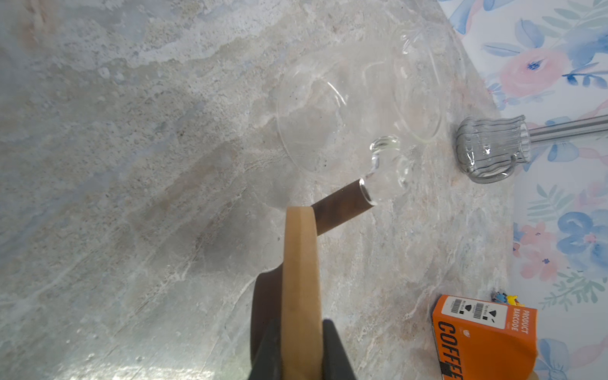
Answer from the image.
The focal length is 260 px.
Which of the spot at (369, 146) or the spot at (551, 172) is the shorter distance from the camera?
Answer:
The spot at (369, 146)
Depth reading at the spot at (310, 240), in mm?
Answer:
95 mm
The spot at (410, 141) — depth, in mm?
Answer:
377 mm
